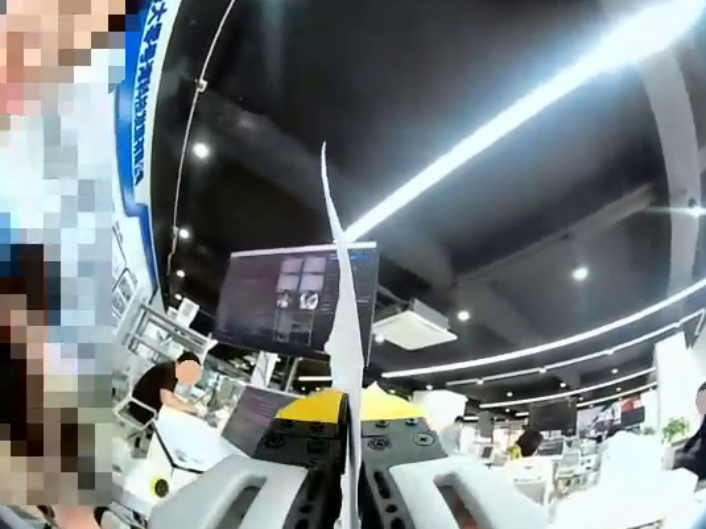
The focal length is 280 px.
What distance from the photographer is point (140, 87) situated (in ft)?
3.809

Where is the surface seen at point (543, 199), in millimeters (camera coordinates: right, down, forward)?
(1635, -555, 1938)

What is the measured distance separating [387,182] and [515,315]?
244.8 cm

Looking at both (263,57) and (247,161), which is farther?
(247,161)

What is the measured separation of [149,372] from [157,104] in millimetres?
2399

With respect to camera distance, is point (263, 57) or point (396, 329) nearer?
point (263, 57)

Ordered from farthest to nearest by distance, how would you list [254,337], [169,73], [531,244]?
[531,244] → [169,73] → [254,337]

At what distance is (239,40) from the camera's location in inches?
55.81

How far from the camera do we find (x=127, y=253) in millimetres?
2466

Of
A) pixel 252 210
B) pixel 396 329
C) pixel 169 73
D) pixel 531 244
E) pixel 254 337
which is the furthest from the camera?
pixel 396 329

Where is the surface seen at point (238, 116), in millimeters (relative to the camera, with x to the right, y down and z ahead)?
(-986, -1280, 2009)

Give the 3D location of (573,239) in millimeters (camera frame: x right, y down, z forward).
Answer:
(2148, -245, 2072)

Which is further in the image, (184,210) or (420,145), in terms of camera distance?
(184,210)

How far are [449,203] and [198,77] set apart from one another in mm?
2361

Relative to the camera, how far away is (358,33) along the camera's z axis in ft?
4.387

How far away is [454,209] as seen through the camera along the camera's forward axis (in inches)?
90.35

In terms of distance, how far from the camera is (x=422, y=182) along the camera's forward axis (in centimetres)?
167.7

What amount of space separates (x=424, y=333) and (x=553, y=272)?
173.1cm

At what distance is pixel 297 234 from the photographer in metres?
2.959

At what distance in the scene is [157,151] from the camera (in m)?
2.237

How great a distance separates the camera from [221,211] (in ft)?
9.768

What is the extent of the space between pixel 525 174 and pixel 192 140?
304.0 cm

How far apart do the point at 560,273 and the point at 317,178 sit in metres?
2.736
